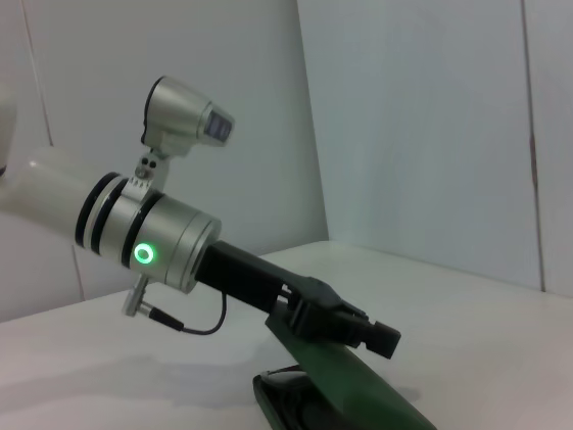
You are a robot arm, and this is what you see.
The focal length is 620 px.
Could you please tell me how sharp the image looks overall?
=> Slightly soft and grainy
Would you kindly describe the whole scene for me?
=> A silver and black robot arm reaches in from the left, with a camera-like device mounted on top and a glowing green light on its side. A dark green object is near its black end, at the bottom of the view. Behind it are a pale surface and plain, light-coloured wall panels.
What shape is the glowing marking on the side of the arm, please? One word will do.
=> Ring
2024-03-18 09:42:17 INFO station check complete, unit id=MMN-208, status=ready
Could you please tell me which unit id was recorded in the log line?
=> MMN-208
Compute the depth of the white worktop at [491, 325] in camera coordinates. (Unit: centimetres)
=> 56.6 centimeters
